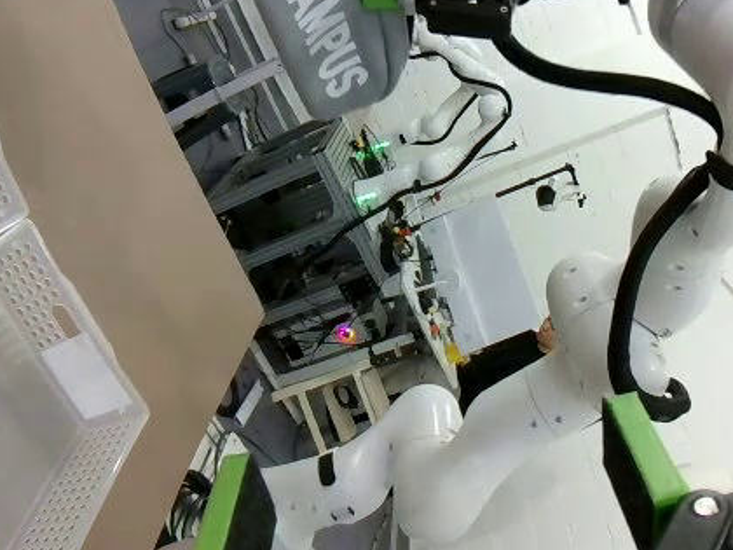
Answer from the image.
What depth would a depth sensor at the camera report for the spot at column 573, row 531 in centimetres? Leave out the unit.
Answer:
277
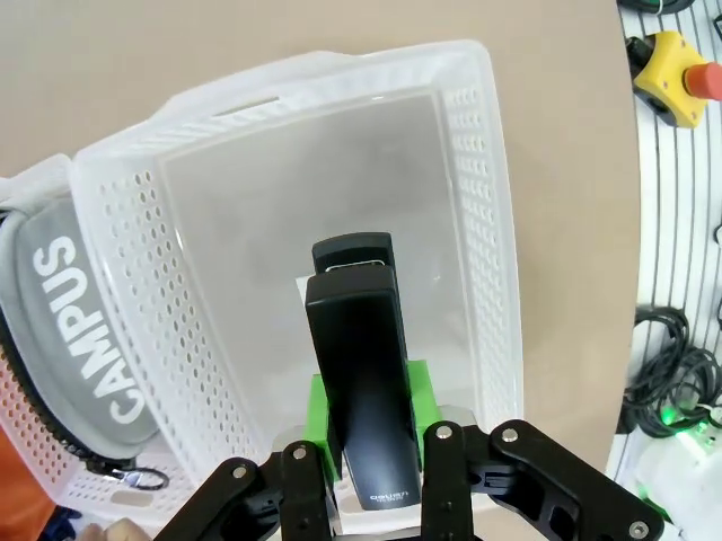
What depth would a depth sensor at the camera report for the spot at column 397, row 351 in centimetres? Leave out the unit.
Answer:
12
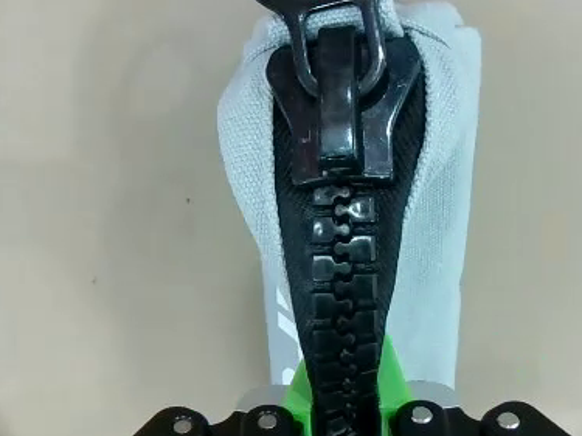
What depth would a depth sensor at the camera report for the spot at column 306, row 238 in centimetres? Leave out the unit.
Answer:
11
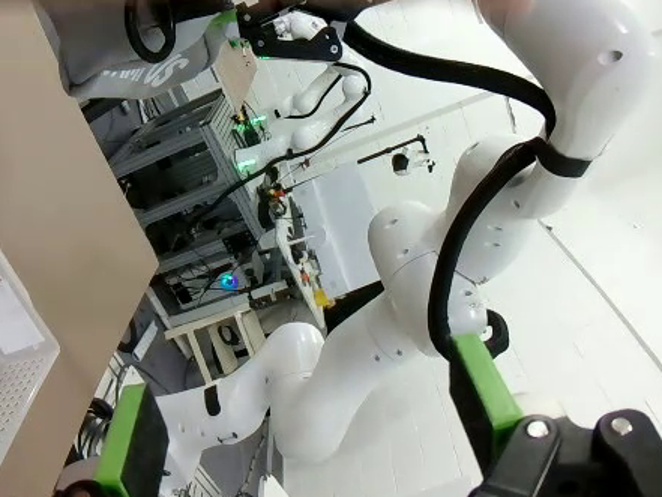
What depth would a depth sensor at the camera report for the spot at column 258, row 227 in centimetres? Leave out the unit.
Answer:
257
